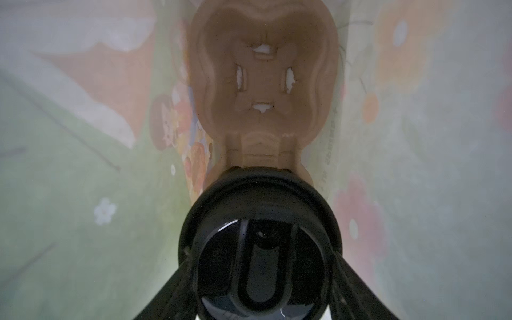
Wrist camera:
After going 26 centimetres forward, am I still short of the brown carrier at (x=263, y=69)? No.
